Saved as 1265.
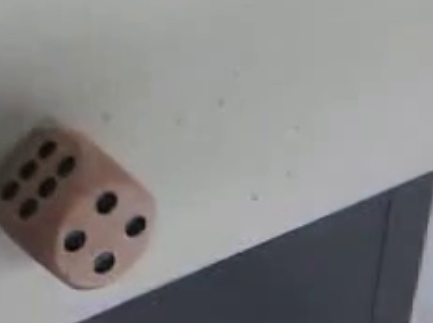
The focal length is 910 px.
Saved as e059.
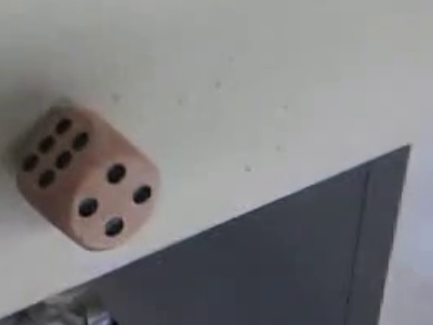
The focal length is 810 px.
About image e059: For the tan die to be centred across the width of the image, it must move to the right.
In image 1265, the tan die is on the left.
